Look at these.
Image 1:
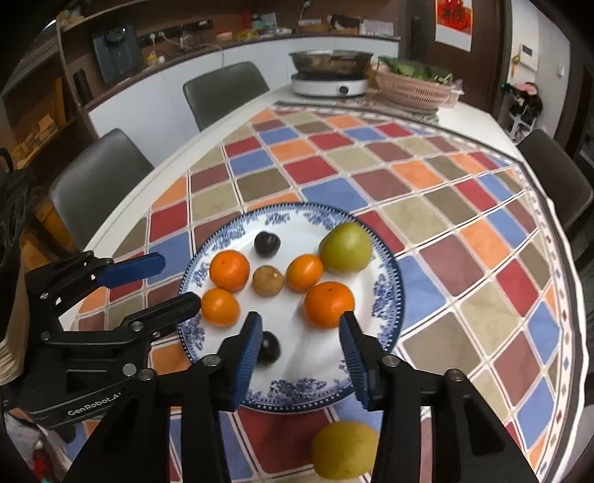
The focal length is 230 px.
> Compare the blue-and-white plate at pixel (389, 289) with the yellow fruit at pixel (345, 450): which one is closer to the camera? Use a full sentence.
Between the blue-and-white plate at pixel (389, 289) and the yellow fruit at pixel (345, 450), the lens is nearest to the yellow fruit.
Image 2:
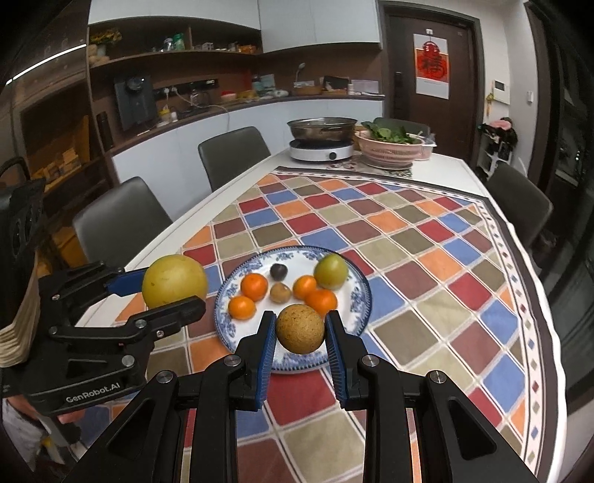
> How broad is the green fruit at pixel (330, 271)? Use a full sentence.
To grasp the green fruit at pixel (330, 271), the gripper must open about 51 millimetres.
